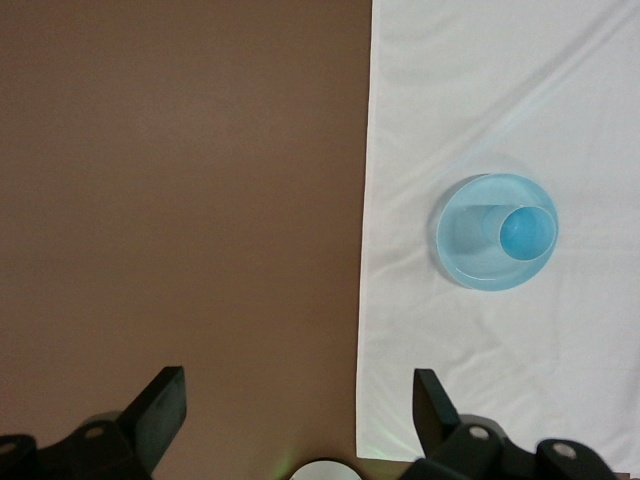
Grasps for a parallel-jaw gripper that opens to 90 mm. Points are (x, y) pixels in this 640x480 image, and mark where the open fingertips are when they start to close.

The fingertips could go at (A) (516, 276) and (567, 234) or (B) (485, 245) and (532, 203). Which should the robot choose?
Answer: B

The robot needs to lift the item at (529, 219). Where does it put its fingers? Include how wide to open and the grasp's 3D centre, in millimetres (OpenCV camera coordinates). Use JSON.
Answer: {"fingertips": [[494, 252], [523, 197]], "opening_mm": 90, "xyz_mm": [275, -27, 571]}

